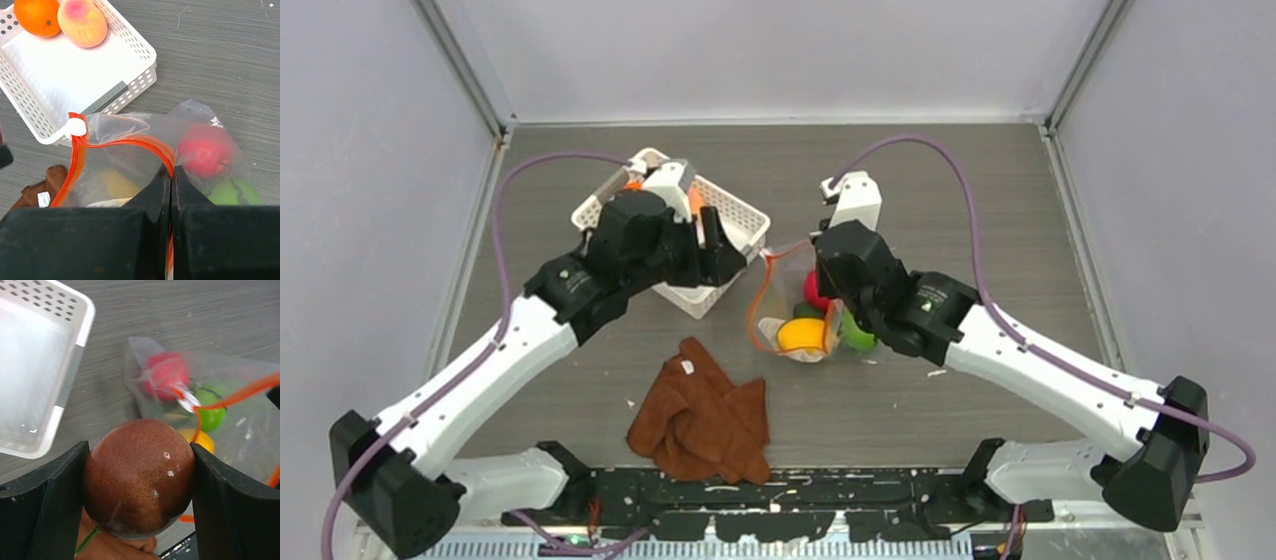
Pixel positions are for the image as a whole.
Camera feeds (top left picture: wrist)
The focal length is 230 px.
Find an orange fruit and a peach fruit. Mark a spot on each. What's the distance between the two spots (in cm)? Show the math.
Orange fruit: at (38, 14), depth ≈ 39.2 cm
Peach fruit: at (82, 23), depth ≈ 37.9 cm
Difference in the image plane ≈ 8.5 cm
Depth difference = 39.2 - 37.9 = 1.3 cm
Total distance = sqrt(difference in the image plane^2 + depth difference^2) = sqrt(8.5^2 + 1.3^2) = 8.6 cm
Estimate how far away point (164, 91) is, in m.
0.409
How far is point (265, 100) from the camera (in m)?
0.393
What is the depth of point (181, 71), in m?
0.416
